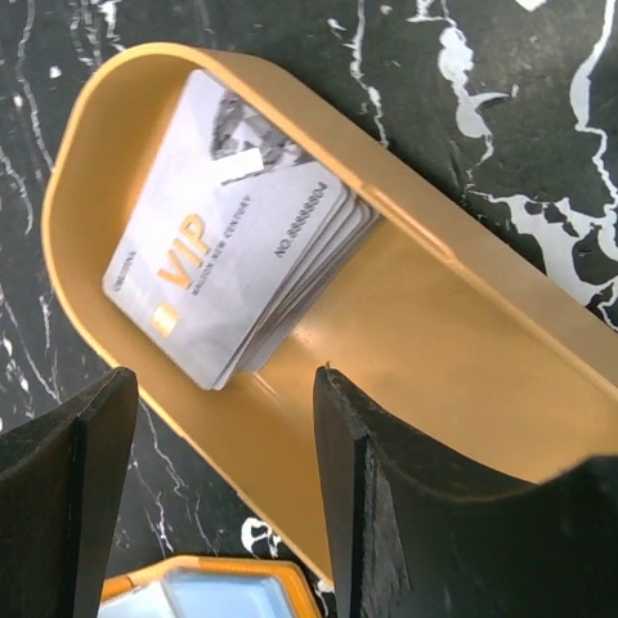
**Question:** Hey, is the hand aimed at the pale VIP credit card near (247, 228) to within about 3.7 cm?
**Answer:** Yes

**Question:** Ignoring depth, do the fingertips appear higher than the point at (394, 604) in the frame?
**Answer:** Yes

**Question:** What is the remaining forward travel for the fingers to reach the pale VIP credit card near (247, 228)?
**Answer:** 38 mm

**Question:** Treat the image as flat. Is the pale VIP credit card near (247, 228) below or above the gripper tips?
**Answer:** Above

